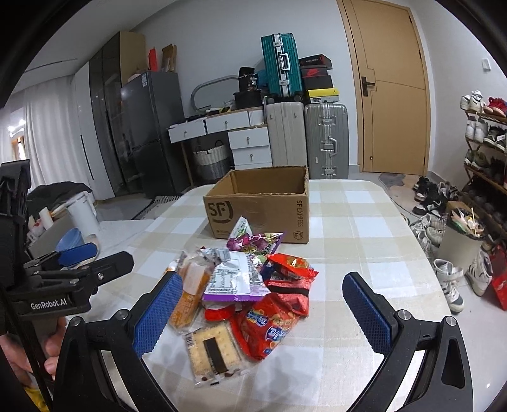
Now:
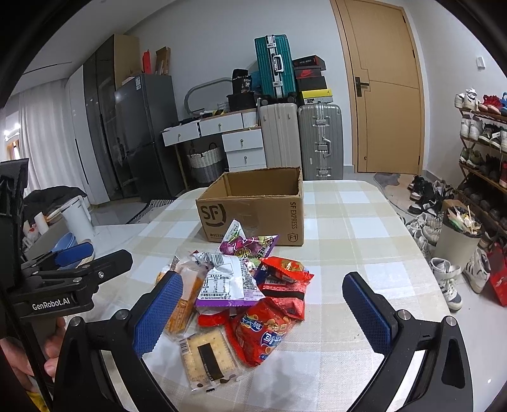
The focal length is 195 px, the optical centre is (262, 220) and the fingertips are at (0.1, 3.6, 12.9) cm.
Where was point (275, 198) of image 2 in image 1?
[281, 196]
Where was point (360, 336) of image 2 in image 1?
[361, 334]
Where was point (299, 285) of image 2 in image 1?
[304, 282]
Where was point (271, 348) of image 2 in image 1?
[275, 343]
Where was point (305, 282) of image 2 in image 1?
[310, 279]
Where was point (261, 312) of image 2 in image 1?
[267, 307]
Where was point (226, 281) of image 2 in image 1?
[233, 277]
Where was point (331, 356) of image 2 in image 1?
[333, 351]
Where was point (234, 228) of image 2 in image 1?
[241, 225]
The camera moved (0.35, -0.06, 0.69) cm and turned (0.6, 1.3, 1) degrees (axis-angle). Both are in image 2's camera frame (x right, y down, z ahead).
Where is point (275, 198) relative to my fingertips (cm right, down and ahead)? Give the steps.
Match in image 1: (281, 196)
Lens distortion: small
With the camera's turn undone = (281, 196) rotated by (-0.6, -1.3, -1) degrees = (276, 198)
Shift in x = 276 - 275 = 1 px, too small to triangulate
Estimated depth ≈ 33.4 cm
Right of the camera = (x - centre x) · depth / focal length = (275 - 262) · 33.4 / 195 = 2.2 cm
Down from the camera = (y - centre y) · depth / focal length = (198 - 220) · 33.4 / 195 = -3.8 cm
From the fingertips = (right, down, depth) - fingertips = (2.2, -3.8, 33.4) - (0.1, 3.6, 12.9) = (2.1, -7.4, 20.5) cm
Would closing now pinch that exact spot? no
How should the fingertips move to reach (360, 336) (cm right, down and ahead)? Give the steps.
Match in image 1: (361, 334)
Lens distortion: too large to triangulate
Estimated depth ≈ 19.5 cm
Right of the camera ≈ 12.7 cm
Down from the camera ≈ 15.1 cm
From the fingertips = (right, down, depth) - fingertips = (12.7, 15.1, 19.5) - (0.1, 3.6, 12.9) = (12.6, 11.5, 6.6) cm
Would closing now pinch that exact spot? no
